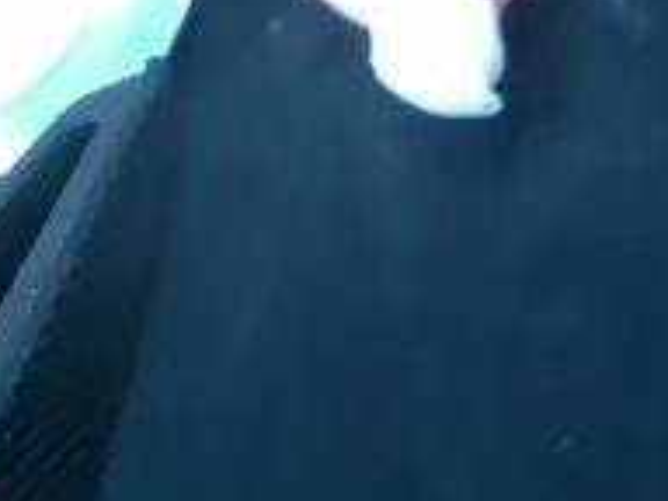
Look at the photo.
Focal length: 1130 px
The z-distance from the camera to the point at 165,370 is 27 cm.
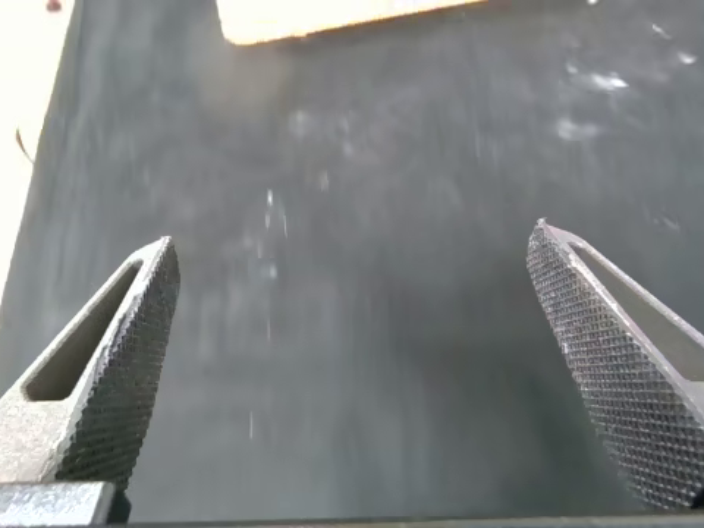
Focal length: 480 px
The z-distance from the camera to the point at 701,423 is 7 cm.
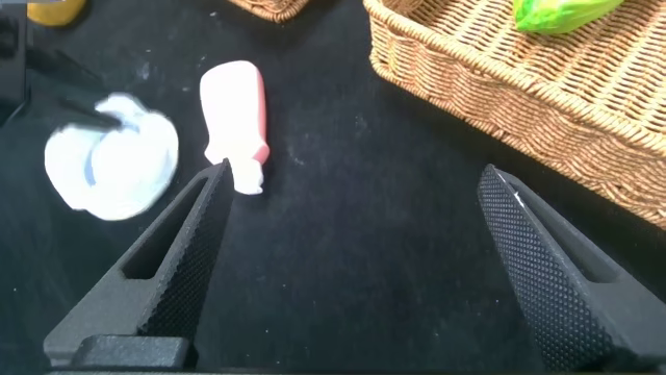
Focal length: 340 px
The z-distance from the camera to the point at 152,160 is 28 cm.
